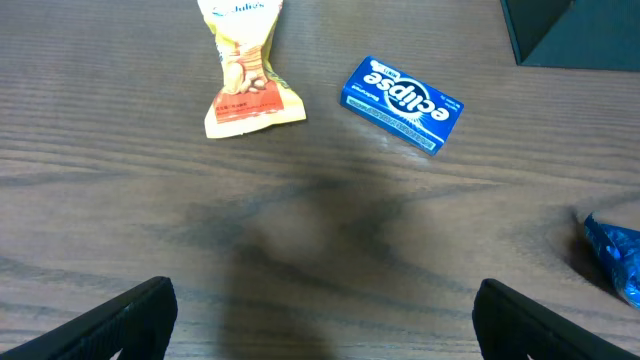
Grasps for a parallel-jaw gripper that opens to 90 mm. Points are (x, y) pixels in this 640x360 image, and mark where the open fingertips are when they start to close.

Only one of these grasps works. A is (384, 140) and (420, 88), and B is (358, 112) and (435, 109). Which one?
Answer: A

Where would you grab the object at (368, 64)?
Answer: [[374, 153], [420, 74]]

